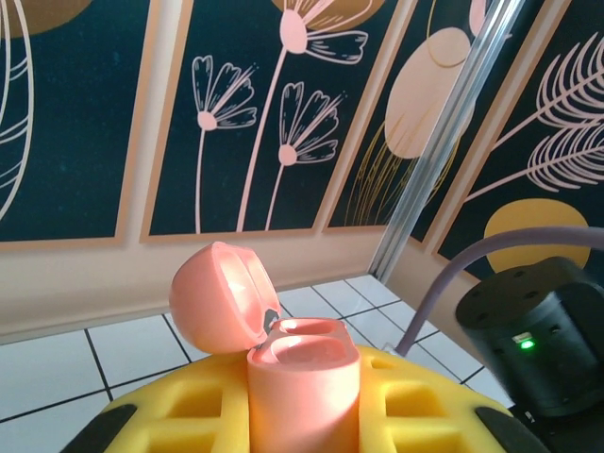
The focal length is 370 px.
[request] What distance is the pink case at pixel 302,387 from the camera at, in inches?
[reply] The pink case at pixel 302,387 sits about 2.6in away.
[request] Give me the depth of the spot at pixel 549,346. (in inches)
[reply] Depth: 7.1in.
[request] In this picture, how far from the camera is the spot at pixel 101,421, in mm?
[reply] Approximately 64mm.
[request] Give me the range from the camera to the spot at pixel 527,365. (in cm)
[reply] 18.7cm, roughly.
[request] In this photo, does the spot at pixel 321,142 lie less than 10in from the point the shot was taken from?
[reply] no
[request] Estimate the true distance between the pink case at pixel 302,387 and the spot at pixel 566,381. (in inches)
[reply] Close to 7.2in.
